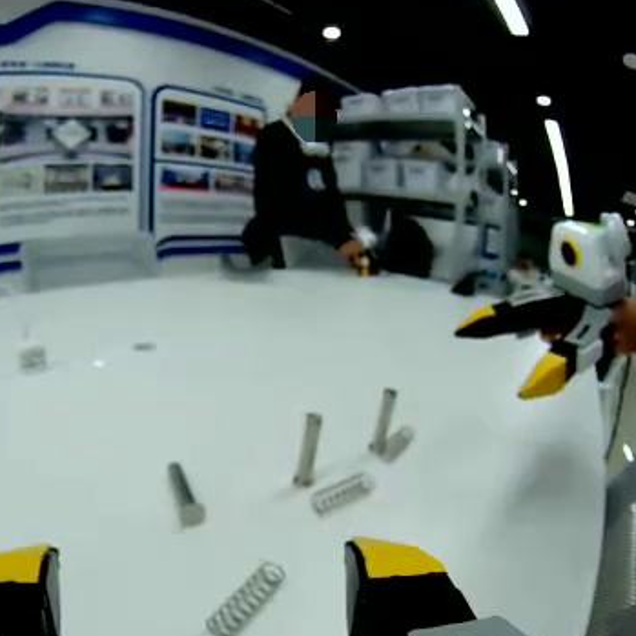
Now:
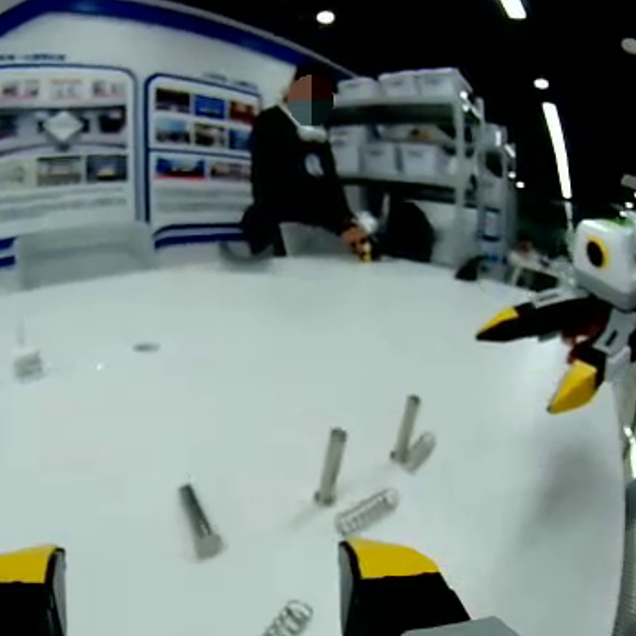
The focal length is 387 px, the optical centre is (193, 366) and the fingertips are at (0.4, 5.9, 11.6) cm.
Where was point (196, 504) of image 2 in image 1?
[182, 479]
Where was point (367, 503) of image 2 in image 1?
[342, 485]
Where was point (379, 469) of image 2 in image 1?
[357, 458]
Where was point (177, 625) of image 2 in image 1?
[159, 584]
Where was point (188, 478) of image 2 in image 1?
[176, 458]
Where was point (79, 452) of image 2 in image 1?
[77, 437]
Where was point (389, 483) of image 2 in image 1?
[364, 469]
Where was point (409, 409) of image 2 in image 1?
[386, 401]
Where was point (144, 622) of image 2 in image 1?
[129, 581]
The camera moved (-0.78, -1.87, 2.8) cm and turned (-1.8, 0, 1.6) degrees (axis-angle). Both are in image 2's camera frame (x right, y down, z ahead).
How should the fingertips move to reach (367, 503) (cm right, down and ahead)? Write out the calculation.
Same point in image 1: (342, 485)
Lens distortion: too large to triangulate
Estimated depth: about 23.7 cm
Right of the camera: about 12.0 cm
Down from the camera: about 9.5 cm
Offset = (right, down, depth) - fingertips = (12.0, 9.5, 23.7) - (0.4, 5.9, 11.6) = (11.6, 3.6, 12.1) cm
Between the fingers? no
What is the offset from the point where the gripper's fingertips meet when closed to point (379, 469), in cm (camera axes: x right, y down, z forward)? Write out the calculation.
Same point in image 1: (357, 458)
Lens distortion: too large to triangulate
Estimated depth: about 28.1 cm
Right of the camera: about 15.1 cm
Down from the camera: about 8.3 cm
Offset = (right, down, depth) - fingertips = (15.1, 8.3, 28.1) - (0.4, 5.9, 11.6) = (14.7, 2.4, 16.5) cm
Between the fingers? no
